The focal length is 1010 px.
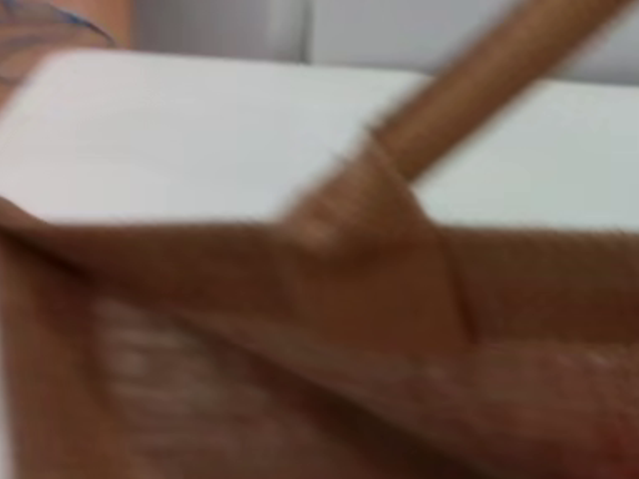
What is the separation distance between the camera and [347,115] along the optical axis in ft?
2.26

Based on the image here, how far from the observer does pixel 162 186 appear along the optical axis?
0.58m

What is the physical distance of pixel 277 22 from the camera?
2.607 ft

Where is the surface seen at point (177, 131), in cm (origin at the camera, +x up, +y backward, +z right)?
(6.9, -65.1, -9.0)

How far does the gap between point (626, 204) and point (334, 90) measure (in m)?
0.23

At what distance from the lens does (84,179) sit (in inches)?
23.08

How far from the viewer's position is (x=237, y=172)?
1.977ft

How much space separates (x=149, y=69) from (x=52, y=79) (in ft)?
0.22

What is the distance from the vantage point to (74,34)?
292.4cm

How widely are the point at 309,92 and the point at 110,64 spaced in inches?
5.74

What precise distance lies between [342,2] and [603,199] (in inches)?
11.23

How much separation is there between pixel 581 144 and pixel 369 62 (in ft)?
0.66

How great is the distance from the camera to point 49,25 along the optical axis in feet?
9.76

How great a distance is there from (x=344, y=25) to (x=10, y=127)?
271mm

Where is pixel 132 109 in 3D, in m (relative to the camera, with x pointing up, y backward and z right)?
(0.086, -0.677, -0.122)

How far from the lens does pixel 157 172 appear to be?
59.7cm

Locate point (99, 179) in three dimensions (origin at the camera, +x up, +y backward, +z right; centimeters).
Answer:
(3.4, -58.7, -12.4)

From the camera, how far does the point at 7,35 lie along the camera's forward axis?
113.48 inches
